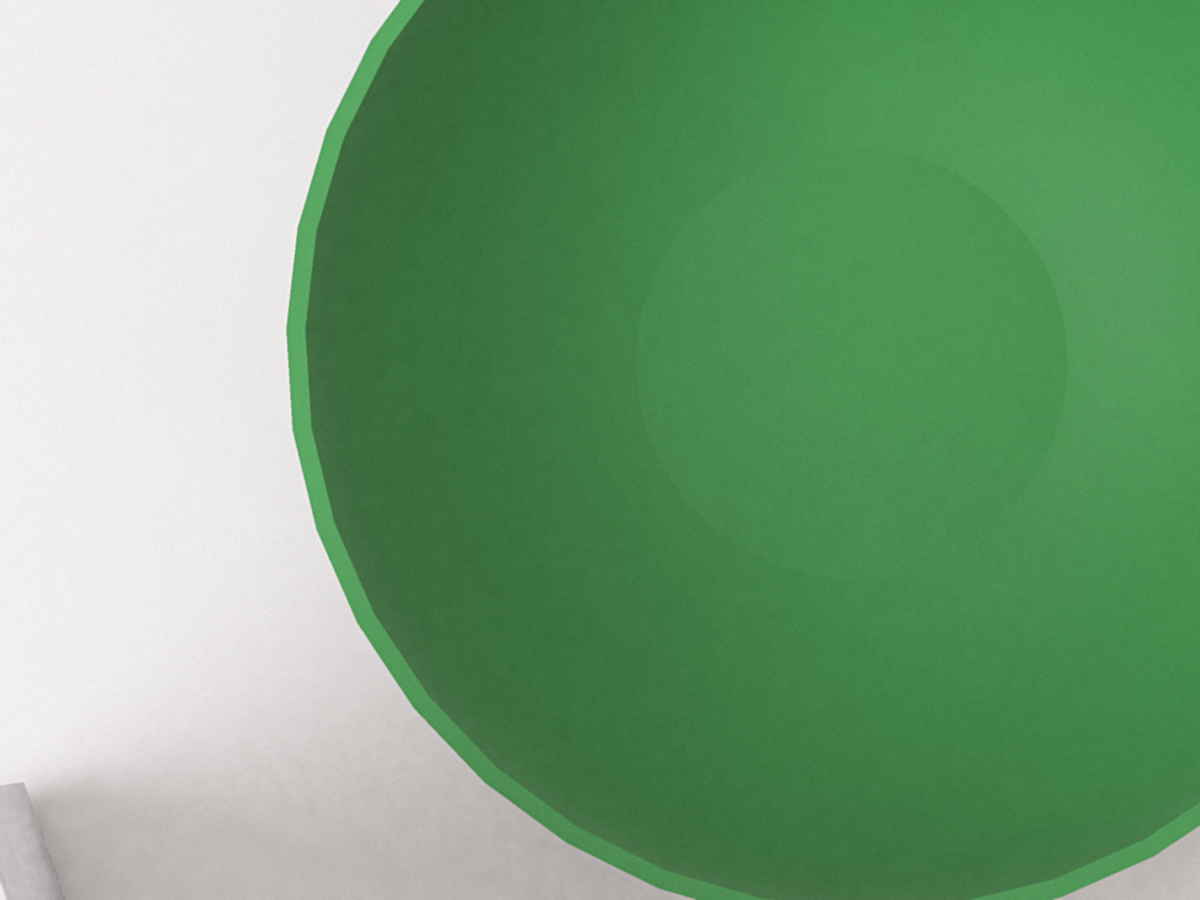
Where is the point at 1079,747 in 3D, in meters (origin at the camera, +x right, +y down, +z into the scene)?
(0.078, 0.048, 0.753)

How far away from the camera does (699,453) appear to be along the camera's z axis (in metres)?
0.779

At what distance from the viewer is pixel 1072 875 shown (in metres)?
0.713

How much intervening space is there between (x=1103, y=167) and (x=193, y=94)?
0.154 m

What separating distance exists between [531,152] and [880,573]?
9.2cm

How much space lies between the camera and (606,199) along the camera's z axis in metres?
0.777

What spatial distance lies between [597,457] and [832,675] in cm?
5.4

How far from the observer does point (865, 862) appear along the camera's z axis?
73.7cm

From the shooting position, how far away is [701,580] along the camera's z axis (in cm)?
77.6

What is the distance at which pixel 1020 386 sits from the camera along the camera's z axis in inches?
30.65

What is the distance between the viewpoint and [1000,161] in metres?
0.778

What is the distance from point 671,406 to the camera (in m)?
0.779

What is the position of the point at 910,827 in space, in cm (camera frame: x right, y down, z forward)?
(5.0, 6.1, 74.6)

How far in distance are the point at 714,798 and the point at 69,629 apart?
0.116m

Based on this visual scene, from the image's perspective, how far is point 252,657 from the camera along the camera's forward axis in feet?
2.566

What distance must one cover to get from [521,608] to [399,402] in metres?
0.040

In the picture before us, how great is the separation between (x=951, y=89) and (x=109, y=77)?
14.2 cm

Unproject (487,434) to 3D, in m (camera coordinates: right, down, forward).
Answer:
(-0.019, -0.003, 0.767)
